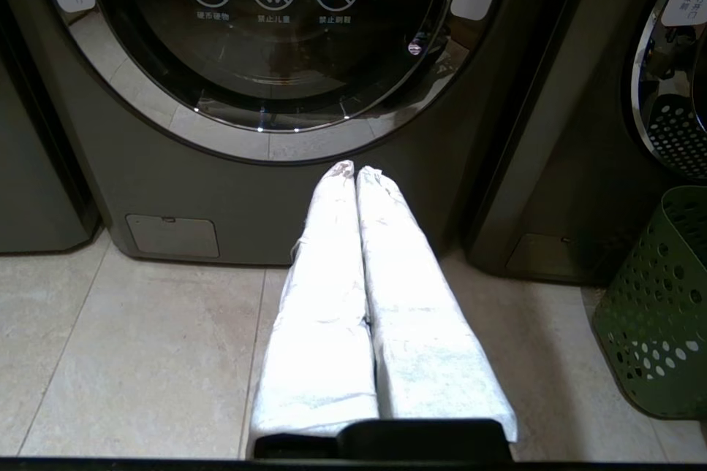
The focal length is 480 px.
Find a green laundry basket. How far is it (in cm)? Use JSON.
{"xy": [686, 316], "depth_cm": 63.1}
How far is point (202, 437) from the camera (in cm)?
74.5
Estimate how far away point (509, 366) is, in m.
0.831
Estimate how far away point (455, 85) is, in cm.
64.9
